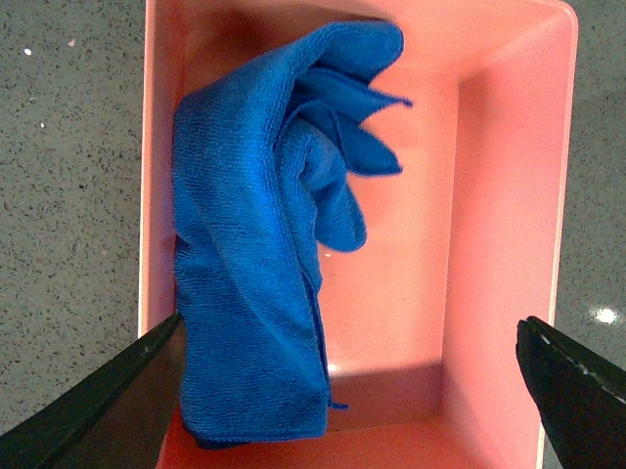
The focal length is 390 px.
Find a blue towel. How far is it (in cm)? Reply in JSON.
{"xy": [245, 245], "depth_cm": 22.2}
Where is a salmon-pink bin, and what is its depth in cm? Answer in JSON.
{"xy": [499, 195], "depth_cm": 28.8}
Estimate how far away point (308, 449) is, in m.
0.291
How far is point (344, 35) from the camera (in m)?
0.237
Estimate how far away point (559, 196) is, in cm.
24.5
